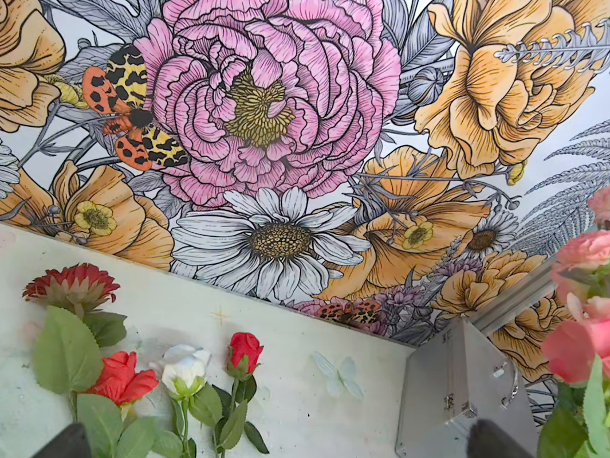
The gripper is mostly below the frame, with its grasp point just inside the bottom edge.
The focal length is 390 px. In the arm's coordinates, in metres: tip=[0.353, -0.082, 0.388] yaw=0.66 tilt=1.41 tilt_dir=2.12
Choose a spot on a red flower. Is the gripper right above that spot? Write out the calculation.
Red flower: pixel (122, 386)
Spot straight below the gripper: below the picture
Gap right in the picture ≈ 0.013 m
Gap up in the picture ≈ 0.194 m
Picture right, in the arm's axes = (cos(yaw), sin(yaw)) = (cos(0.66), sin(0.66)) = (0.790, 0.613)
Picture up, in the arm's axes = (-sin(yaw), cos(yaw)) = (-0.613, 0.790)
Move = gap right × picture right + gap up × picture up = 0.013 × (0.790, 0.613) + 0.194 × (-0.613, 0.790) = (-0.109, 0.161) m
Target = tip + move = (0.353, -0.082) + (-0.109, 0.161) = (0.244, 0.079) m
Distance to move = √((-0.109)² + 0.161²) = 0.194 m
Lined up (within 0.02 m)? 0.194 ≥ 0.02, so no
